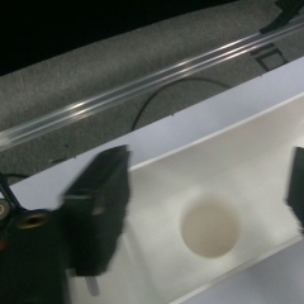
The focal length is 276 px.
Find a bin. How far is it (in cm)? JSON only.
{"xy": [267, 165], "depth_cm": 29.2}
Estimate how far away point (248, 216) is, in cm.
27.4
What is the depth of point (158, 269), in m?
0.260
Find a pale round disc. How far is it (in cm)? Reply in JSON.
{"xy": [209, 228], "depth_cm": 27.3}
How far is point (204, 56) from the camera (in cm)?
123.3
